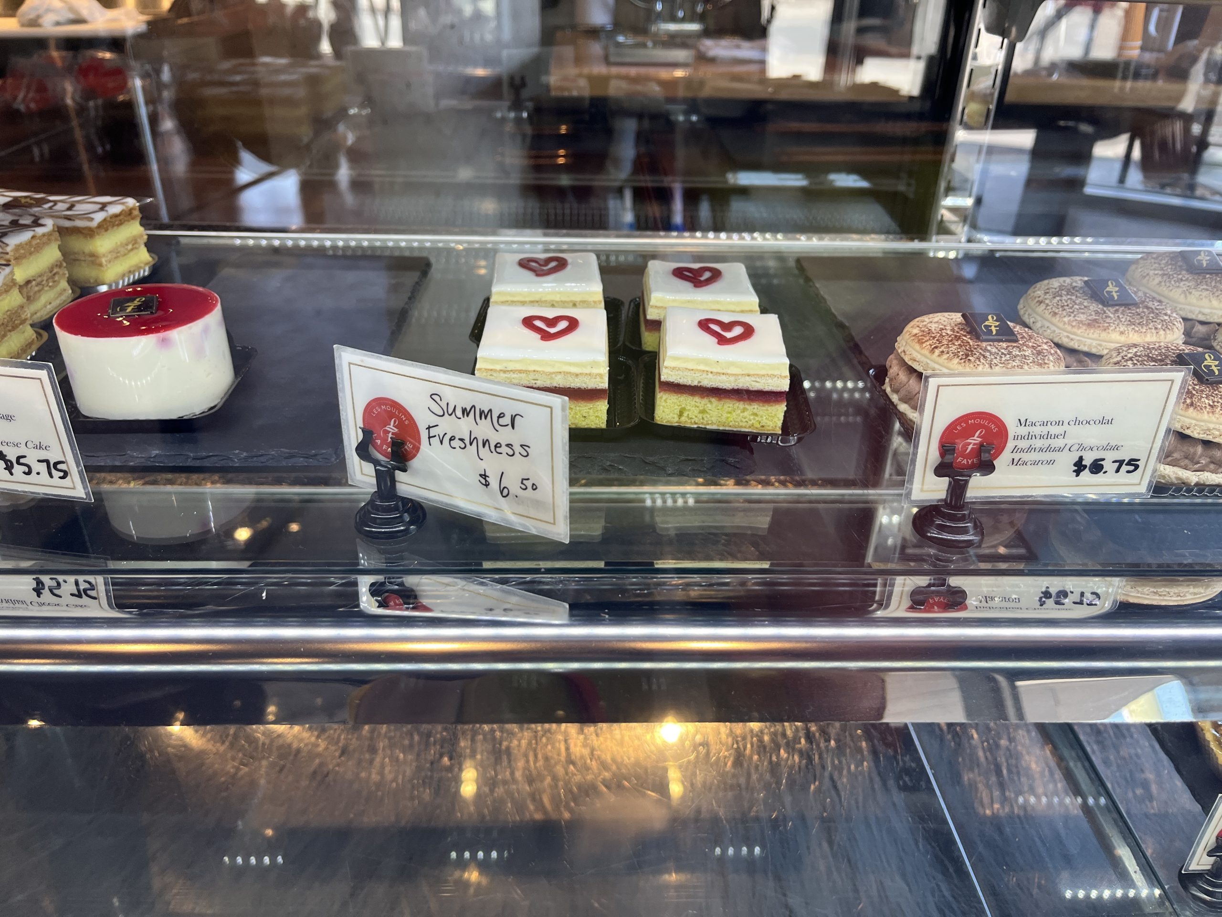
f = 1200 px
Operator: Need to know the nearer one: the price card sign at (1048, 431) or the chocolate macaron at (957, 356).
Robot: the price card sign
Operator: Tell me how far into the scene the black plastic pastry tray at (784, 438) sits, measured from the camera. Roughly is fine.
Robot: around 52 cm
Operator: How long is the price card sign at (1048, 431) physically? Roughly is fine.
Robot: around 9 cm
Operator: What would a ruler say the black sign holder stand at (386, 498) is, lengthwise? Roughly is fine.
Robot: around 4 cm
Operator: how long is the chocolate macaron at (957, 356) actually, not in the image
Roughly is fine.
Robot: around 8 cm
